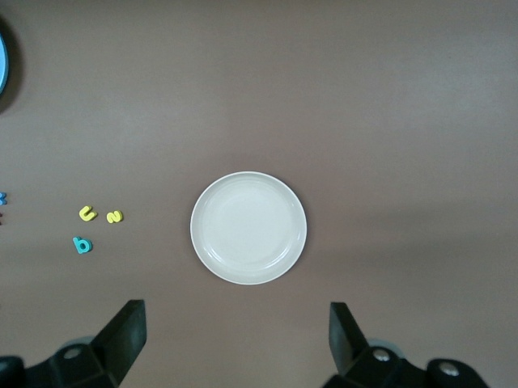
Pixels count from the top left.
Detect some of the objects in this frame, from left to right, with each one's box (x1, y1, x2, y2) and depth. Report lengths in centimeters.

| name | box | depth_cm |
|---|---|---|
| blue letter | [73, 236, 92, 254] | 57.1 |
| yellow letter | [79, 205, 97, 221] | 56.0 |
| yellow letter | [107, 210, 123, 223] | 55.8 |
| white plate | [190, 171, 307, 285] | 55.3 |

